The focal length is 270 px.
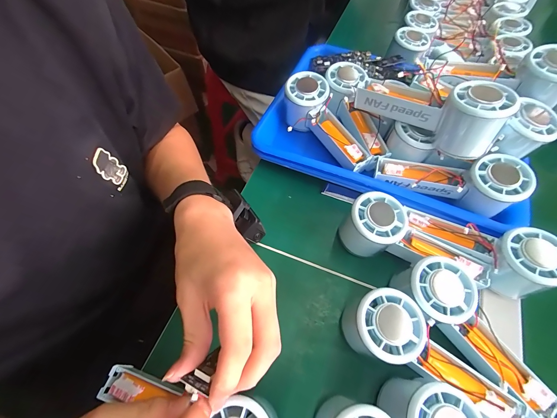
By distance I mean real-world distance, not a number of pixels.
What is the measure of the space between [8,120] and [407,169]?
35.6cm

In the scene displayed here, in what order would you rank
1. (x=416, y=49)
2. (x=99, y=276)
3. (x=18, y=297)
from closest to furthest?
(x=18, y=297) < (x=99, y=276) < (x=416, y=49)

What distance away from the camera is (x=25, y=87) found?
172 millimetres

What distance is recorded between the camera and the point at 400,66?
0.424 m

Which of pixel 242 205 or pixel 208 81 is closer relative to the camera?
pixel 242 205

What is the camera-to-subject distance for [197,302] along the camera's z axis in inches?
7.75

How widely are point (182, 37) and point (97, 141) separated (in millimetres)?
1130

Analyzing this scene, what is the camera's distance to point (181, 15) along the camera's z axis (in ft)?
3.434

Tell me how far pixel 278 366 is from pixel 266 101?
54.8 cm

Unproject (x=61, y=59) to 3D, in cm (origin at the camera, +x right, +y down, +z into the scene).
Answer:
(-14.9, -10.3, 18.4)

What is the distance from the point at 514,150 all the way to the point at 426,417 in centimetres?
27.7

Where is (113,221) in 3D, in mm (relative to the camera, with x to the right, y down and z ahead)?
(-165, 12, 269)

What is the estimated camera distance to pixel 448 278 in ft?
0.783

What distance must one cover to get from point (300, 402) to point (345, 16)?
33.39 inches

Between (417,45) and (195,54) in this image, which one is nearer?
(417,45)

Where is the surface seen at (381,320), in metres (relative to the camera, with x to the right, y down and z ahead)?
(0.086, 0.093, 0.224)

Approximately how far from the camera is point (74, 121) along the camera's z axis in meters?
0.202

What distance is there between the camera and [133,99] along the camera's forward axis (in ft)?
0.800

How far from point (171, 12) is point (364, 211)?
1.190m

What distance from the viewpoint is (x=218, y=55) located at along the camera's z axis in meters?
0.629

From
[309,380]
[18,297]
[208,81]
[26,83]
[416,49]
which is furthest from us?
[208,81]

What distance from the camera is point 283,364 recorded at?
0.858 ft

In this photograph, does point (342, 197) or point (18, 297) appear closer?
point (18, 297)
